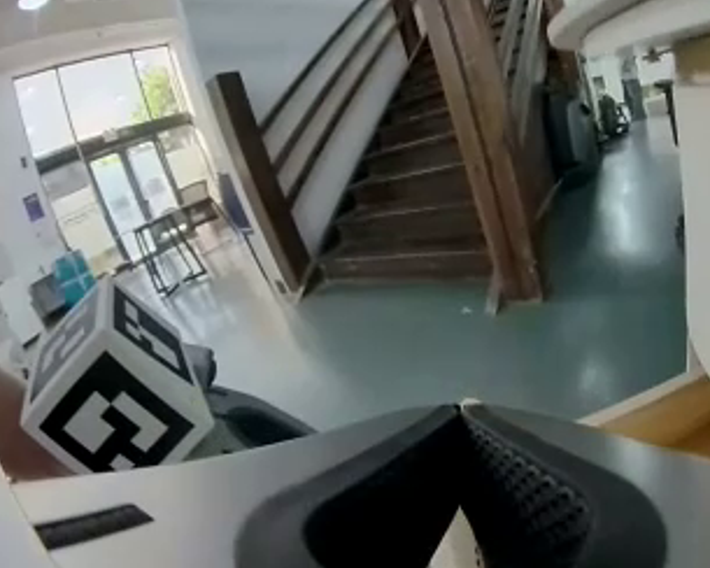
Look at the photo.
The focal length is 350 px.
What's the camera's distance to the surface at 303,64?
Options: 4.52 meters | 2.09 meters
2.09 meters
Tell me the distance between the camera and the surface at 594,247.
Options: 1.21 meters | 2.01 meters
1.21 meters
Could you estimate how far the surface at 161,150 is from the camera?
Options: 4.64 meters | 3.13 meters | 6.87 meters | 2.12 meters
6.87 meters
